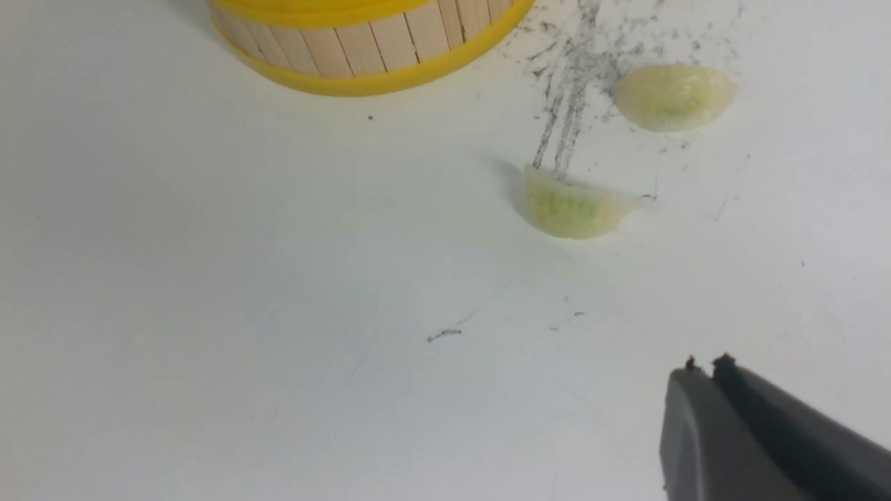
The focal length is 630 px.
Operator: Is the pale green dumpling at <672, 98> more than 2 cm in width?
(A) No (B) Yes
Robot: (B)
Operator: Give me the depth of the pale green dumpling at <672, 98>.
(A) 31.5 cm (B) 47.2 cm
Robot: (A)
